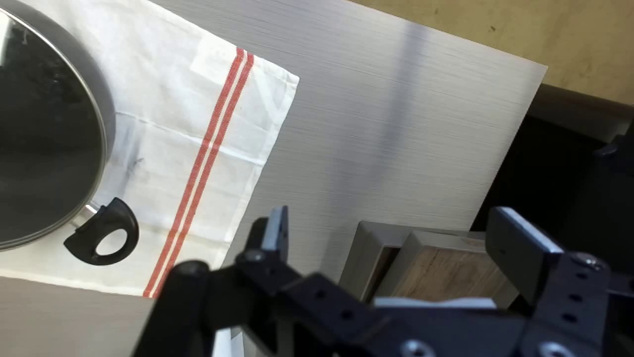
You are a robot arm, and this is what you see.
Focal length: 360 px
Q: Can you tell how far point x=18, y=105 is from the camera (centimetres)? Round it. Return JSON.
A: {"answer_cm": 34}
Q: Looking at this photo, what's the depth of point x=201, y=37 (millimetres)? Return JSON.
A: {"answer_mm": 440}
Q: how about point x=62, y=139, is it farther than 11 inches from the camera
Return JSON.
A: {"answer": true}
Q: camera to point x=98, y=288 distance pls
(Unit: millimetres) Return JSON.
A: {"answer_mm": 500}
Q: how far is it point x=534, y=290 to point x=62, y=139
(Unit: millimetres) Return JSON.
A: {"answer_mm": 403}
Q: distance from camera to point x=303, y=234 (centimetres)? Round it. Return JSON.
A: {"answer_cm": 59}
